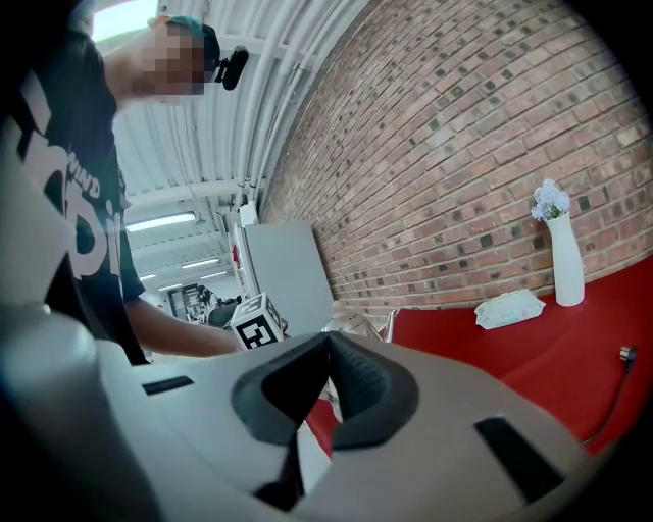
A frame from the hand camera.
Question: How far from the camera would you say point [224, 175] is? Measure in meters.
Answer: 2.008

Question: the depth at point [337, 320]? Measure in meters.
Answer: 0.281

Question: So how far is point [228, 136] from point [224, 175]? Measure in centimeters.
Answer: 75.2

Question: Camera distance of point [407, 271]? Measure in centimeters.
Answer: 68.2

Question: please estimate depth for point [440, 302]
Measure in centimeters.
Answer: 56.8

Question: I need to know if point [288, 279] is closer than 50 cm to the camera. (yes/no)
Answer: no

